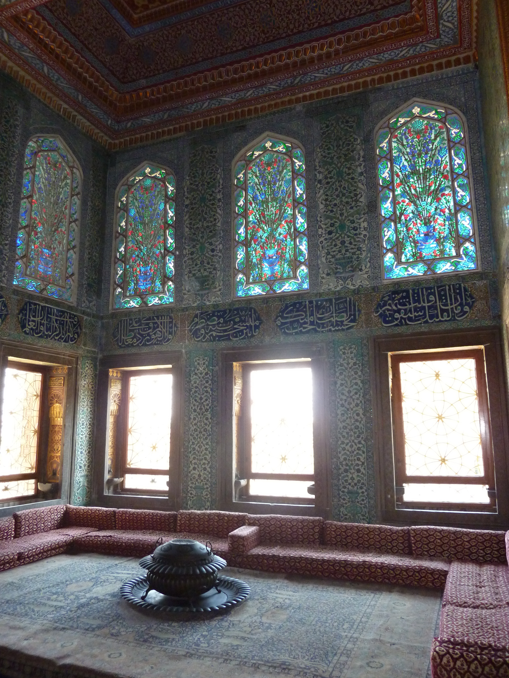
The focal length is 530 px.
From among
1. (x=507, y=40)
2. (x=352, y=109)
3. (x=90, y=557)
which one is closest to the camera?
(x=507, y=40)

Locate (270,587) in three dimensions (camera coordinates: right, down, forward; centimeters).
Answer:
(13, 195, 414)

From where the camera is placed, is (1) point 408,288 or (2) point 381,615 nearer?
(2) point 381,615

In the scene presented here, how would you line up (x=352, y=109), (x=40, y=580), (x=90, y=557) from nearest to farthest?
(x=40, y=580)
(x=90, y=557)
(x=352, y=109)

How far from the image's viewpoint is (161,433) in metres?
6.22

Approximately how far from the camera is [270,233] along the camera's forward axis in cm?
607

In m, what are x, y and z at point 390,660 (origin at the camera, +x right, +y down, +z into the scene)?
(0.73, 1.72, 2.83)

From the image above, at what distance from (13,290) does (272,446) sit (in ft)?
10.4

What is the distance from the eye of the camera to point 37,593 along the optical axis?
3896mm

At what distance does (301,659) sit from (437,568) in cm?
166

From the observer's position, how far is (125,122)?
6859 mm

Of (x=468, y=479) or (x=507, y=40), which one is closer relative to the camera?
(x=507, y=40)

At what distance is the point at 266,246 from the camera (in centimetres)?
606

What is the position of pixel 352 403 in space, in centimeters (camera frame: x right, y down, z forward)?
(99, 65, 531)

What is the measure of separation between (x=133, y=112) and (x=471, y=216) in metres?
4.37

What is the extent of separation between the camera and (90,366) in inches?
250

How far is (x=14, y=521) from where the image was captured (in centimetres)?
507

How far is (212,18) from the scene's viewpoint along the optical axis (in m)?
5.93

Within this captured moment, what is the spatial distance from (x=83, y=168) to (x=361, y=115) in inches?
135

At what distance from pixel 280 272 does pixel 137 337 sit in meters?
1.90

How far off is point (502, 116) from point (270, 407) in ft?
11.6

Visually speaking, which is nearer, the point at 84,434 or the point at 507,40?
the point at 507,40

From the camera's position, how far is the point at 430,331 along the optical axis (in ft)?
16.7
